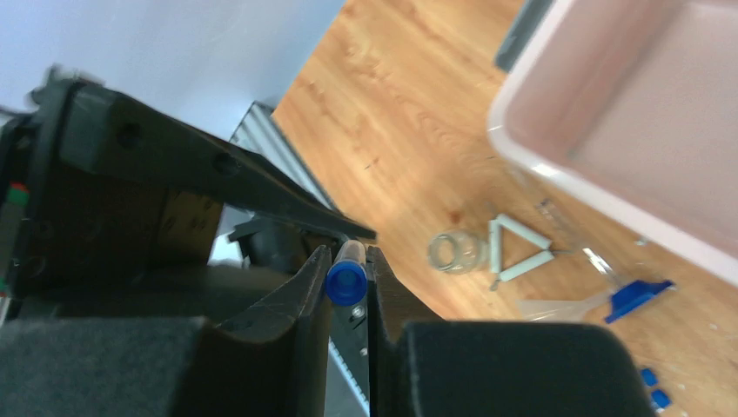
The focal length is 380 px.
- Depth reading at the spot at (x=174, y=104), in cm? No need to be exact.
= 57
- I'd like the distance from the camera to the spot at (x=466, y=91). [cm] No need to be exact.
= 43
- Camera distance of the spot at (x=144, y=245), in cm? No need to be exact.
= 14
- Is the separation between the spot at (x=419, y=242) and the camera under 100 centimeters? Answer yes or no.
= Yes
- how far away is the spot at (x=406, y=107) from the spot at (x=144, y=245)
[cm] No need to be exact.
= 39
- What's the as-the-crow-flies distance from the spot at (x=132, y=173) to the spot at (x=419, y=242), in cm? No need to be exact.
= 37
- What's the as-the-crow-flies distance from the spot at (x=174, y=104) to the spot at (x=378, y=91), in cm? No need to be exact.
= 32
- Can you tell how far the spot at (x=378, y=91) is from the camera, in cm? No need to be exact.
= 50
